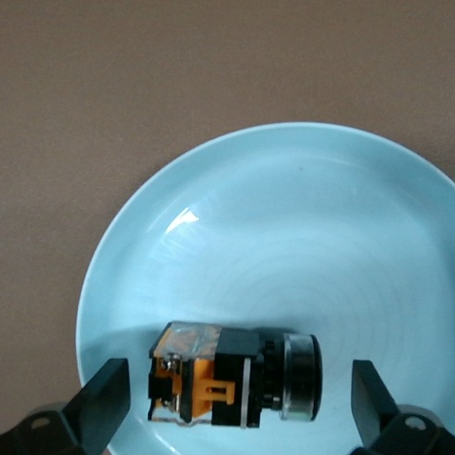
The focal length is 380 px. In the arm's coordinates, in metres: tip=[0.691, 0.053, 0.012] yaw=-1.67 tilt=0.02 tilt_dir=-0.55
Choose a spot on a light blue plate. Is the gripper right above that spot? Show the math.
Light blue plate: pixel (339, 224)
Spot straight below the gripper: (240, 380)
Offset right in the image ≈ 0.045 m
Offset up in the image ≈ 0.068 m
Image right, in the arm's axes = (cos(yaw), sin(yaw)) = (cos(-1.67), sin(-1.67)) = (-0.099, -0.995)
Image up, in the arm's axes = (-sin(yaw), cos(yaw)) = (0.995, -0.099)
Move = offset right × image right + offset up × image up = 0.045 × (-0.099, -0.995) + 0.068 × (0.995, -0.099) = (0.063, -0.052) m
New position = tip + move = (0.691, 0.053) + (0.063, -0.052) = (0.754, 0.001) m
Distance to move = √(0.063² + (-0.052)²) = 0.082 m
Lined up (within 0.02 m)? 0.082 ≥ 0.02, so no
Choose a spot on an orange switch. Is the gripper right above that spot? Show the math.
Orange switch: pixel (232, 379)
Spot straight below the gripper: (240, 380)
Offset right in the image ≈ -0.001 m
Offset up in the image ≈ 0.011 m
Image right, in the arm's axes = (cos(yaw), sin(yaw)) = (cos(-1.67), sin(-1.67)) = (-0.099, -0.995)
Image up, in the arm's axes = (-sin(yaw), cos(yaw)) = (0.995, -0.099)
Move = offset right × image right + offset up × image up = -0.001 × (-0.099, -0.995) + 0.011 × (0.995, -0.099) = (0.011, 0.000) m
New position = tip + move = (0.691, 0.053) + (0.011, 0.000) = (0.702, 0.053) m
Distance to move = √(0.011² + 0.000²) = 0.011 m
Lined up (within 0.02 m)? 0.011 < 0.02, so yes
